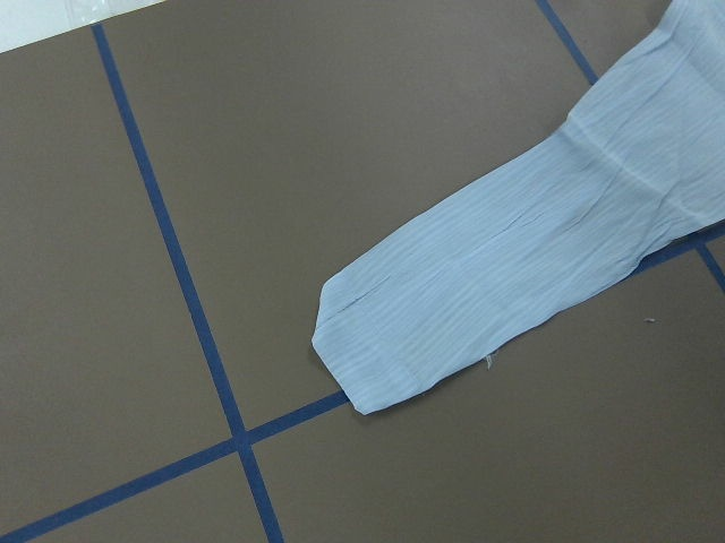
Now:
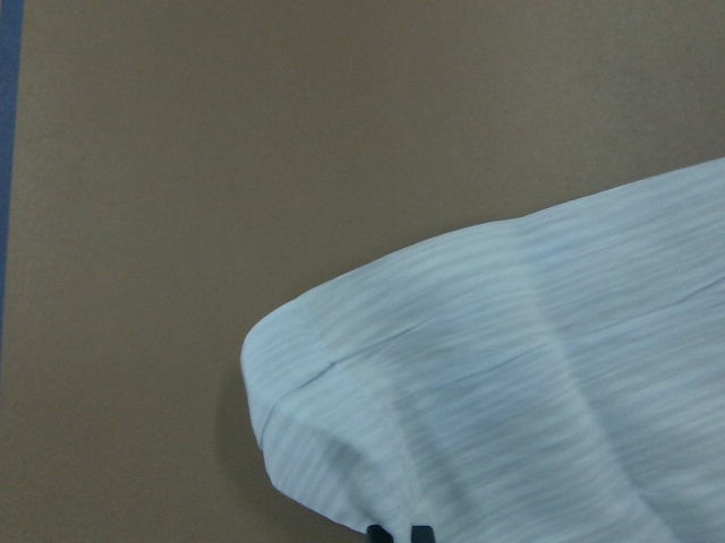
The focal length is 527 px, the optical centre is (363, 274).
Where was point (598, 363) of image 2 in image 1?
[474, 265]
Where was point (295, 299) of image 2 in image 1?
[336, 272]
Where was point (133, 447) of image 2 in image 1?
[285, 353]
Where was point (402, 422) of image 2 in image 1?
[398, 311]
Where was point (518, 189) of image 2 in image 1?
[422, 197]
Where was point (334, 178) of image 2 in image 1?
[337, 213]
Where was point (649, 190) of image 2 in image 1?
[481, 183]
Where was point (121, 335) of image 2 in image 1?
[262, 308]
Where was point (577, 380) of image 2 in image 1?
[467, 275]
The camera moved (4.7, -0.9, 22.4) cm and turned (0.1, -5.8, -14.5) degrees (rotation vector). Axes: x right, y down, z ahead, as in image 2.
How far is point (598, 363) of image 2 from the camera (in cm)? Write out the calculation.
In image 1: (474, 265)
Lens distortion: small
Corrected for the turn = (474, 265) rotated by (-0.1, 5.8, 14.5) degrees = (529, 301)
Disparity in x = 529 - 598 = -69 px
Pixels from centre = 529 - 363 = 166 px
Depth = (focal length × move right - pixels from centre × move ahead) / disparity = (527 × 4.7 - 166 × 22.4) / (-69) = (2476.9 - 3718.4) / (-69) = -1241.5 / (-69) = 18.0 cm
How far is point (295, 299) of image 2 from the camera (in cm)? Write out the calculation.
In image 1: (336, 272)
Lens distortion: small
Corrected for the turn = (336, 272) rotated by (-0.1, 5.8, 14.5) degrees = (390, 273)
Disparity in x = 390 - 295 = 95 px
Pixels from centre = 390 - 363 = 27 px
Depth = (focal length × move right - pixels from centre × move ahead) / disparity = (527 × 4.7 - 27 × 22.4) / 95 = (2476.9 - 604.8) / 95 = 1872.1 / 95 = 19.7 cm
